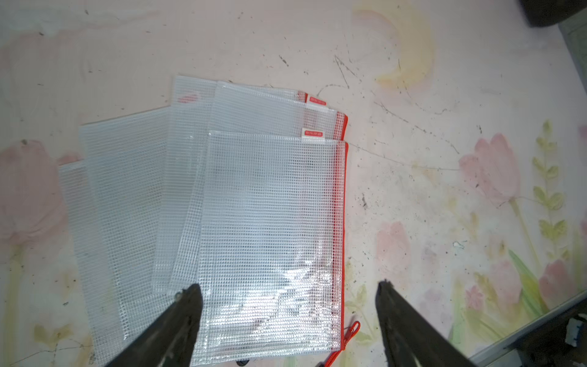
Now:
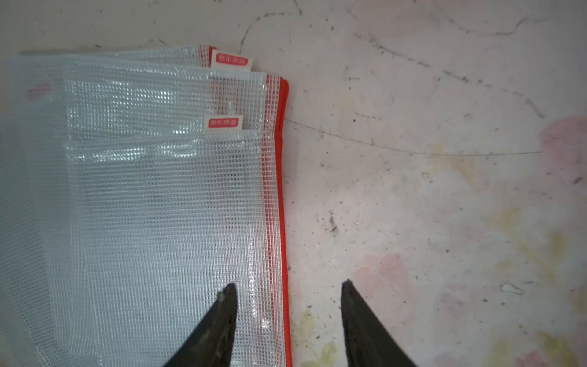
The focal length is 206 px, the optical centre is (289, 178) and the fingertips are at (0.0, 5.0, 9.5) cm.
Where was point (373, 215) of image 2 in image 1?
[386, 197]
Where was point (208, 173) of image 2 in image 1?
[301, 162]
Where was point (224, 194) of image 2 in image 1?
[310, 175]
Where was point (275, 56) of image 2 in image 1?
[335, 105]
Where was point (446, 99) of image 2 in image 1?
[417, 139]
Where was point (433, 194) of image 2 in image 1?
[415, 187]
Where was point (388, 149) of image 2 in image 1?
[392, 160]
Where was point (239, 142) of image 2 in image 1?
[324, 145]
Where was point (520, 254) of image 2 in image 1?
[459, 224]
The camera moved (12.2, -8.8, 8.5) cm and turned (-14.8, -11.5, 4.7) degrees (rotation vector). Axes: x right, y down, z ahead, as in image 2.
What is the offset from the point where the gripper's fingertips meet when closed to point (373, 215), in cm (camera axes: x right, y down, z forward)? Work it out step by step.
Same point in image 1: (386, 197)
Lens distortion: small
Corrected for the turn = (386, 197) rotated by (14.8, 11.5, -4.7) degrees = (444, 131)
Disparity in y = 131 - 215 = -84 px
Pixels from centre = 131 - 178 = -47 px
Depth = (focal length · move down - pixels from centre · move ahead) / disparity = (206 · (-8.8) - (-47) · 8.5) / (-84) = (-1812.8 - (-399.5)) / (-84) = -1413.3 / (-84) = 16.8 cm
Right of the camera ≈ 6.9 cm
Down from the camera ≈ 2.8 cm
Offset = (right, down, depth) - fingertips = (6.9, 2.8, 16.8) - (0.0, 5.0, 9.5) = (6.9, -2.2, 7.3) cm
Would the fingertips close on that exact spot? no
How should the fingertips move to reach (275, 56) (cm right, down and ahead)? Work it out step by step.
Same point in image 1: (335, 105)
Lens distortion: small
Corrected for the turn = (335, 105) rotated by (14.8, 11.5, -4.7) degrees = (382, 22)
Disparity in x = 382 - 275 = 107 px
Pixels from centre = 382 - 289 = 93 px
Depth = (focal length · move right - pixels from centre · move ahead) / disparity = (206 · 12.2 - 93 · 8.5) / 107 = (2513.2 - 790.5) / 107 = 1722.7 / 107 = 16.1 cm
Right of the camera ≈ -1.1 cm
Down from the camera ≈ -9.0 cm
Offset = (right, down, depth) - fingertips = (-1.1, -9.0, 16.1) - (0.0, 5.0, 9.5) = (-1.1, -14.0, 6.6) cm
Would the fingertips close on that exact spot? no
